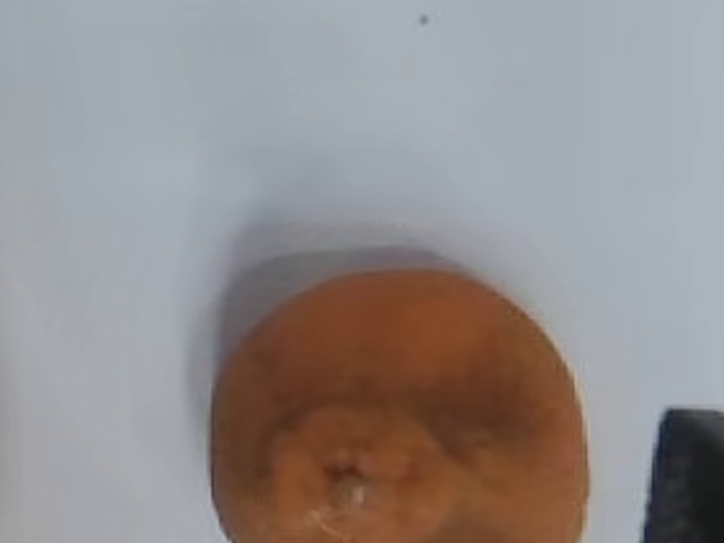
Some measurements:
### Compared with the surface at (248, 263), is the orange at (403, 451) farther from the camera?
No.

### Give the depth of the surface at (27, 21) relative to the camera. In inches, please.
About 13.6in.

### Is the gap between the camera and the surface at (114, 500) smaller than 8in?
No.

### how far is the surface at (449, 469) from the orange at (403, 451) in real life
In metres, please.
About 0.011m.

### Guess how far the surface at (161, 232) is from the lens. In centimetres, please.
About 34.3cm.

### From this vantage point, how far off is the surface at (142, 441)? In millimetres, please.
About 345mm.

